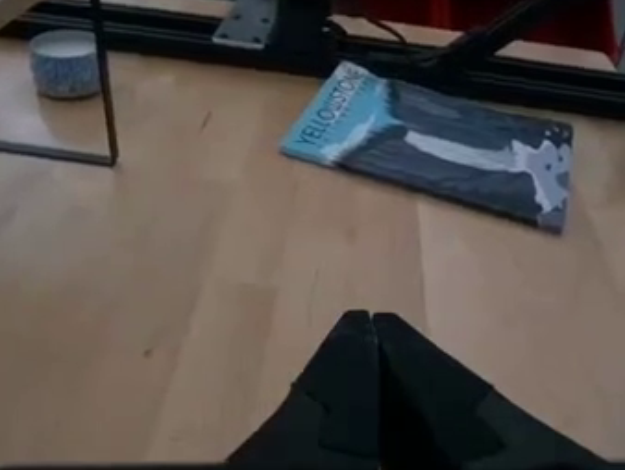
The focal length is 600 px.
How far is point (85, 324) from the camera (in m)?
0.31
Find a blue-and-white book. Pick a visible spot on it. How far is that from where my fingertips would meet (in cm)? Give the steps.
Where the fingertips would meet: pixel (378, 341), depth ≈ 11.0 cm
Blue-and-white book: pixel (381, 128), depth ≈ 49.6 cm
Forward = object depth − fingertip depth = 49.6 − 11.0 = 38.6 cm
Right of the fingertips ≈ 3.9 cm
Down from the fingertips ≈ -10.9 cm
Distance = √(forward² + right² + down²) = √(38.6² + 3.9² + (-10.9)²) = 40.3 cm
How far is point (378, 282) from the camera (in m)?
0.36
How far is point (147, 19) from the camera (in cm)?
61.1
